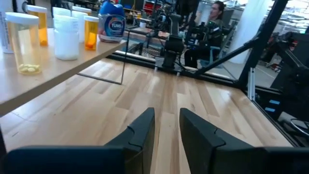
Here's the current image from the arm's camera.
Report the depth value at the blue bottle at pixel [112, 21].
Answer:
Roughly 379 mm from the viewpoint.
which of the point at [68, 70] and the point at [33, 93] does the camera see from farther away
Answer:
The point at [68, 70] is the more distant one.
Tell me the distance between the camera and the point at [212, 120].
Answer:
Roughly 450 mm.
From where the camera stands, is the point at [126, 77] or the point at [178, 126] closer?
Answer:
The point at [178, 126], I think.
Of the point at [93, 106] and the point at [147, 19], which has the smaller depth?
Answer:
The closer one is the point at [93, 106].
what's the real distance the point at [212, 120] to the blue bottle at pixel [112, 21]
Answer:
Roughly 377 mm in a straight line.
